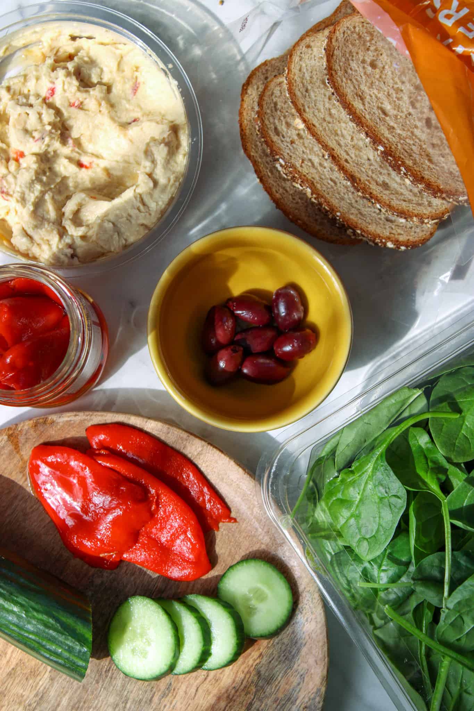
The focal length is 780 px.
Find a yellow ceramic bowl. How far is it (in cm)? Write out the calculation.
Position in the image: (258, 278)
Opposite edges: (243, 227), (251, 432)
Size in pixels = √((251 - 243)² + (432 - 227)²) = 205 px
Physical size ≈ 10.7 cm
Depth = focal length · physical size / size in pixels = 780 · 10.7 / 205 = 40.7 cm
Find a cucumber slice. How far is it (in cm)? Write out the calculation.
Position in the image: (143, 639)
Opposite edges: (131, 597), (154, 678)
Size in pixels = √((154 - 131)² + (678 - 597)²) = 84 px
Physical size ≈ 4.4 cm
Depth = focal length · physical size / size in pixels = 780 · 4.4 / 84 = 40.9 cm
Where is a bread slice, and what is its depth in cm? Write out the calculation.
Position in the image: (350, 136)
Opposite edges: (289, 54), (420, 222)
Size in pixels = √((420 - 289)² + (222 - 54)²) = 213 px
Physical size ≈ 10.8 cm
Depth = focal length · physical size / size in pixels = 780 · 10.8 / 213 = 39.5 cm
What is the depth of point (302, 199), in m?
0.417
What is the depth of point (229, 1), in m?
0.433
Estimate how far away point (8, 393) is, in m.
0.372
